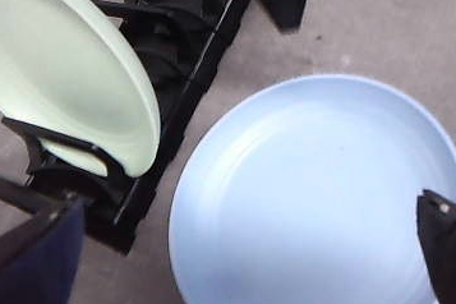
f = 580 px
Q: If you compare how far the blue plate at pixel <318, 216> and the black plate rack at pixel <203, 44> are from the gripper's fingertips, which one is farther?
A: the black plate rack
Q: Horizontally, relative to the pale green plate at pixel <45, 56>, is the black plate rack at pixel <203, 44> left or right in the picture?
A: right
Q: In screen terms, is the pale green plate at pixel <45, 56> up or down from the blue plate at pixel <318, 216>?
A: up
